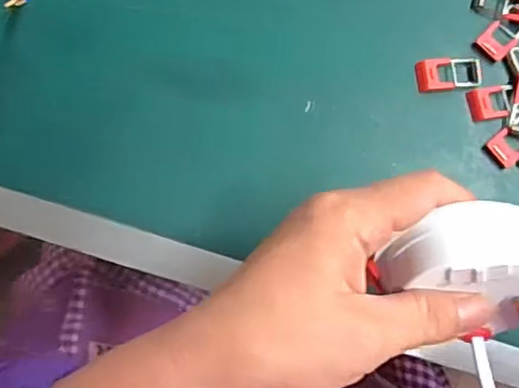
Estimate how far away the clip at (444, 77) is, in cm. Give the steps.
Endpoints: (415, 77), (481, 73)
True size ≈ 3.8 cm
Size in the image = √((481 - 415)² + (77 - 73)²) = 66 px
Focal length ≈ 610 px
Depth = focal length · true size / size in the image = 610 · 3.8 / 66 = 35.1 cm
